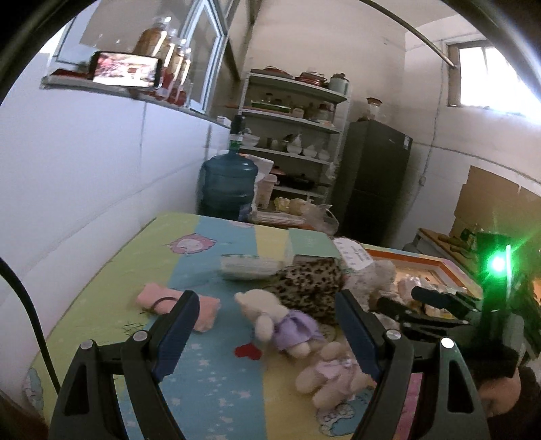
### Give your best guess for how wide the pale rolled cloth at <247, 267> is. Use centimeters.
3.2 centimeters.

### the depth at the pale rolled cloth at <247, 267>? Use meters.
0.264 meters.

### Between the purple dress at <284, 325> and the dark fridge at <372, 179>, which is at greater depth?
The dark fridge.

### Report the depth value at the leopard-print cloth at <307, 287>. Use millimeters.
238 millimeters.

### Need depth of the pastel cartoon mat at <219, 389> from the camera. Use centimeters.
14.7 centimeters.

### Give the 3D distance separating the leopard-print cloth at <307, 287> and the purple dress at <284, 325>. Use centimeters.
6.4 centimeters.

